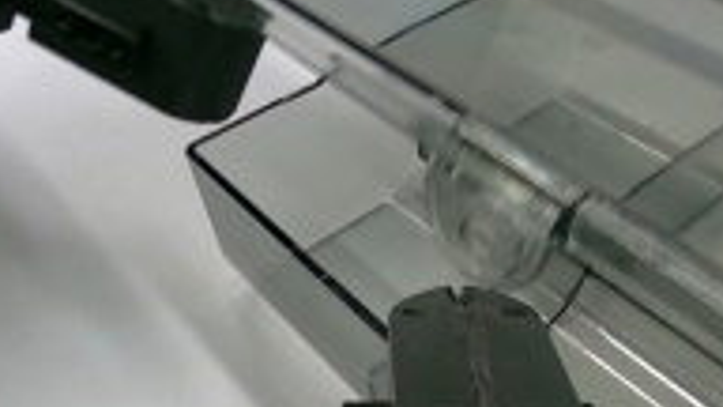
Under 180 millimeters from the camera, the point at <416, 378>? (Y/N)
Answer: Y
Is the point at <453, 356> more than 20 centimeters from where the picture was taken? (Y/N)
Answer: N
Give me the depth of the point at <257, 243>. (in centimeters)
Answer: 16.7 centimeters from the camera.
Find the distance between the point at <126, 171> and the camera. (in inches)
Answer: Roughly 9.8 inches from the viewpoint.
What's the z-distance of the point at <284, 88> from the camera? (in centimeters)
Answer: About 26.8 centimeters.
